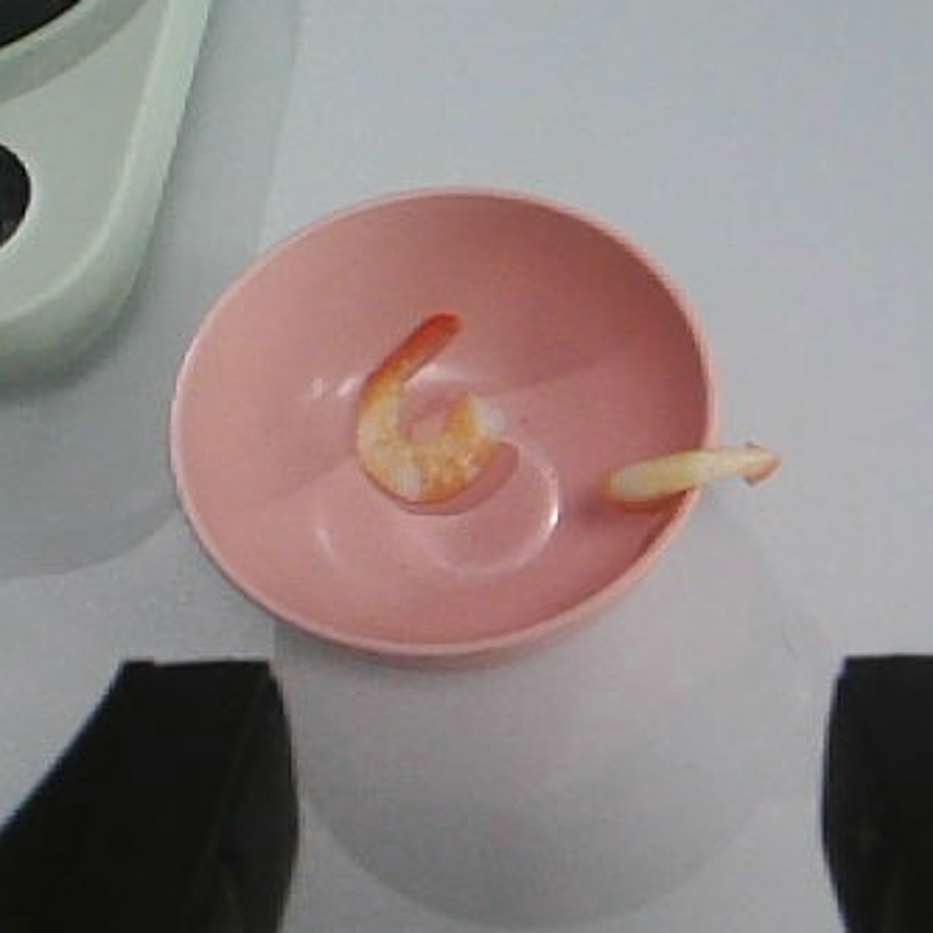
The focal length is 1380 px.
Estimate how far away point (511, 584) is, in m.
0.369
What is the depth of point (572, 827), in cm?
34.5
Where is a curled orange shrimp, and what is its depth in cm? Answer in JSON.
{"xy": [418, 472], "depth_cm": 38.6}
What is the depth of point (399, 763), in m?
0.356
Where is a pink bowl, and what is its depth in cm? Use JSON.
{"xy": [581, 340], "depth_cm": 38.9}
